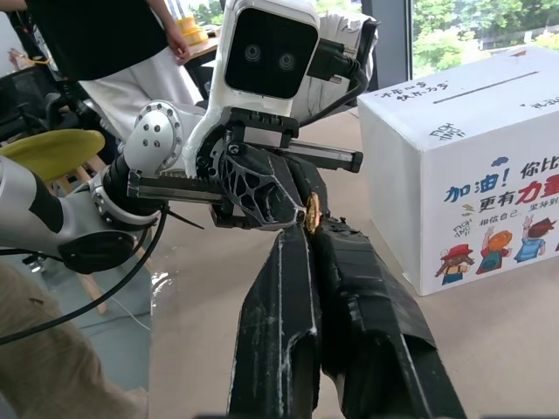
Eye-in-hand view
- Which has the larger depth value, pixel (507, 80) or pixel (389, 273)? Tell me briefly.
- Pixel (507, 80).
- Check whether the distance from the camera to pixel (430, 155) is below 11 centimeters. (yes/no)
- no
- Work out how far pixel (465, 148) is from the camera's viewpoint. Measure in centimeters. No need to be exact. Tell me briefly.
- It's roughly 26 centimeters from the lens.
